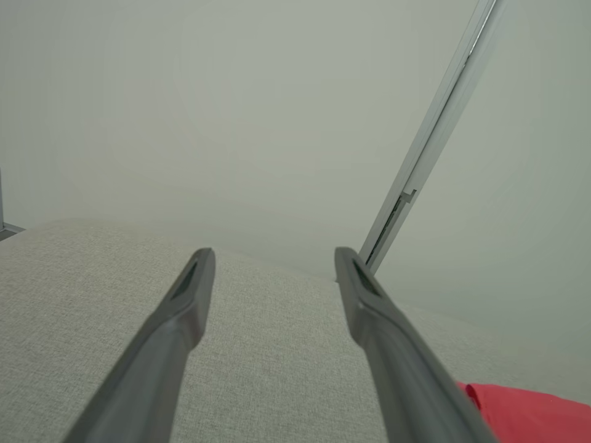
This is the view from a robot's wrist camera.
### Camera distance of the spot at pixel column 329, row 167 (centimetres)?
~71.5 cm

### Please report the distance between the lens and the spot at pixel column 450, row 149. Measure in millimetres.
~700 mm

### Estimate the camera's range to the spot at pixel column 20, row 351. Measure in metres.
~0.200 m

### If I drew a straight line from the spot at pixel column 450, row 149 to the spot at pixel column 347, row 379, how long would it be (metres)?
~0.607 m

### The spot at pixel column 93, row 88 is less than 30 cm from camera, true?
no

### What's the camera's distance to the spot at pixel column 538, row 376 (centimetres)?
~39.8 cm

